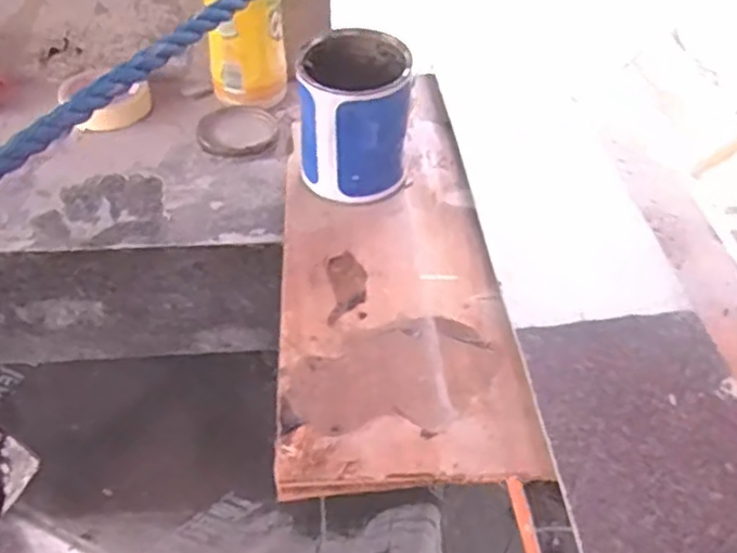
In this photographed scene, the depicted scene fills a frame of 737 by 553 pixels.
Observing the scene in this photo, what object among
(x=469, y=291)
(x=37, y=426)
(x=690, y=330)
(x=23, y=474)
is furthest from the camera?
(x=37, y=426)

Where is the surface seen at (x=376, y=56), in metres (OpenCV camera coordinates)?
(0.007, -0.200, 0.664)

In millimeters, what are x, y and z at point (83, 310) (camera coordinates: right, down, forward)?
(-276, 33, 707)

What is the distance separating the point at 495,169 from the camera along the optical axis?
0.696 meters

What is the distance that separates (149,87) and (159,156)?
0.123 metres

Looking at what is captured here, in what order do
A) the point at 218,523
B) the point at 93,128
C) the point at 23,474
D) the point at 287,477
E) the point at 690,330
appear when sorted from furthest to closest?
the point at 218,523
the point at 93,128
the point at 690,330
the point at 287,477
the point at 23,474

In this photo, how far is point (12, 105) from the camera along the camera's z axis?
0.831m

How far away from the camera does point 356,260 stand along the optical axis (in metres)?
0.620

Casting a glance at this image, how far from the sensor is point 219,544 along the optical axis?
1.216m

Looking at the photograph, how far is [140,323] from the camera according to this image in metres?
0.725

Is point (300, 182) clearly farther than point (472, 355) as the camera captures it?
Yes

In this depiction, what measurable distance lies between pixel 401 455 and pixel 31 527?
0.922 m

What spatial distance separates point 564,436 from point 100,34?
686 mm

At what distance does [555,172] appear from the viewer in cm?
70.6

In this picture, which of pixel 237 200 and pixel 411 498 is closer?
pixel 237 200

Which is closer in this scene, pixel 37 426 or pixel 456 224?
pixel 456 224

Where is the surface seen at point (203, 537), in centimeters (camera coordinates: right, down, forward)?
(-27.3, 43.0, 120.1)

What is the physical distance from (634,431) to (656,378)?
50 millimetres

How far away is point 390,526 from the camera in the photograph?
48.20 inches

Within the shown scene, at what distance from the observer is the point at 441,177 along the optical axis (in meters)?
0.718

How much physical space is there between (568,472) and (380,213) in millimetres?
314

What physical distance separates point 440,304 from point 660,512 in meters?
0.222

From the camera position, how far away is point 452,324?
562 millimetres
